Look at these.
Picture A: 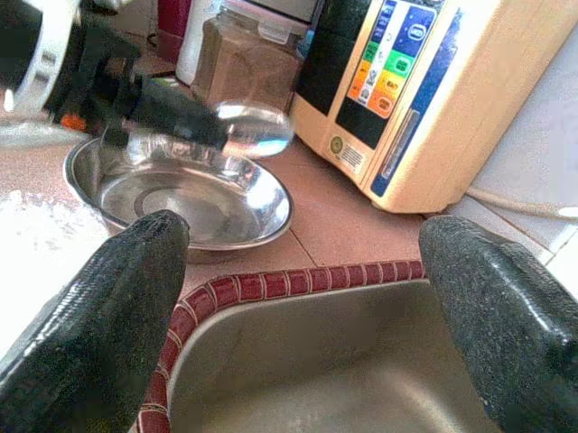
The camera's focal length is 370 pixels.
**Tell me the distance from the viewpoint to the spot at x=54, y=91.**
Roughly 18.5cm.

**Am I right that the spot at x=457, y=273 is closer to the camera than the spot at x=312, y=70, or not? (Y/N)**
Y.

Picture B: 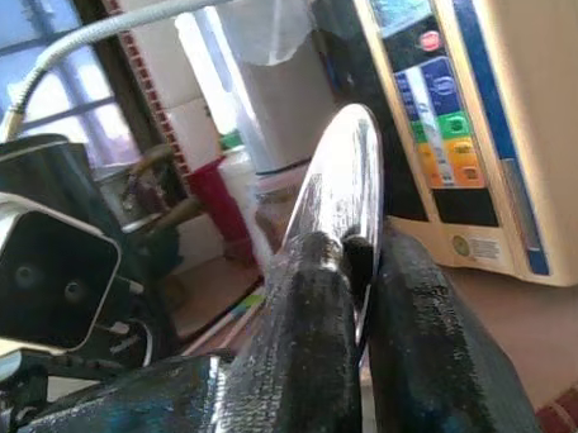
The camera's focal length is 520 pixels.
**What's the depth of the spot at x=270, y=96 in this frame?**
Roughly 52.5cm.

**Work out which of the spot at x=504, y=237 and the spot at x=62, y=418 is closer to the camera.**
The spot at x=62, y=418.

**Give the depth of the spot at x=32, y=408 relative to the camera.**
Roughly 13.4cm.

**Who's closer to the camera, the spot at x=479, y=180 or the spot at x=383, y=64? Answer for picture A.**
The spot at x=383, y=64.

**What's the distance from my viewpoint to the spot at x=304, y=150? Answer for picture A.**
Roughly 50.1cm.

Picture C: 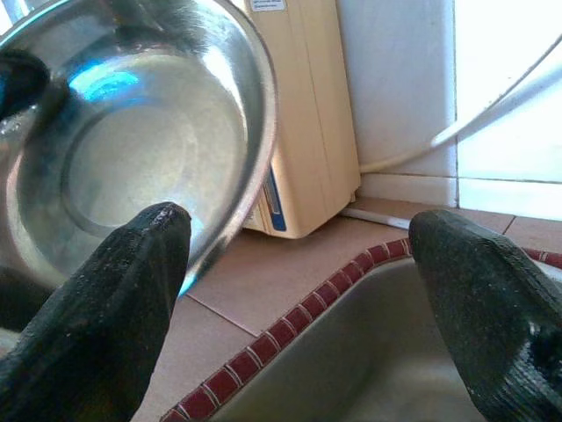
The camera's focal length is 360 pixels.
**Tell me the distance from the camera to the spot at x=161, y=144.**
Roughly 16.6cm.

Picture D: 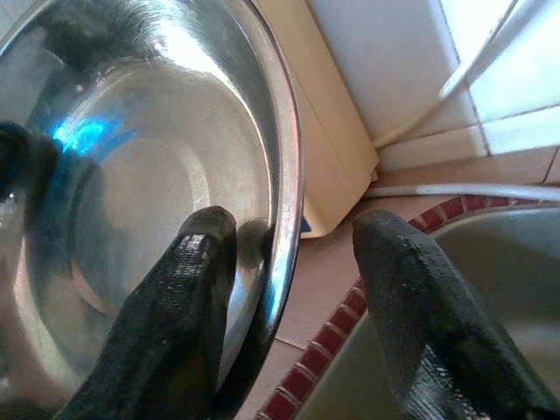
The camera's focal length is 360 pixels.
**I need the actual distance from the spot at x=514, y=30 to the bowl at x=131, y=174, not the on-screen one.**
Roughly 32.5cm.

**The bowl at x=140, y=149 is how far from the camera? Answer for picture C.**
Roughly 16.7cm.

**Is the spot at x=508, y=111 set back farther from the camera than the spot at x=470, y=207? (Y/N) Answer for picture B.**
N.

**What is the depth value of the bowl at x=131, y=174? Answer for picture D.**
Roughly 15.5cm.

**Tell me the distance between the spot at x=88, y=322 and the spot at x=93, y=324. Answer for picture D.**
Roughly 0.2cm.

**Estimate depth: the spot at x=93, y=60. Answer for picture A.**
Roughly 19.1cm.

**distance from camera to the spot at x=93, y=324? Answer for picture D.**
Roughly 14.8cm.

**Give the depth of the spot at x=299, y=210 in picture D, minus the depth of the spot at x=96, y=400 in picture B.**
-4.7cm.

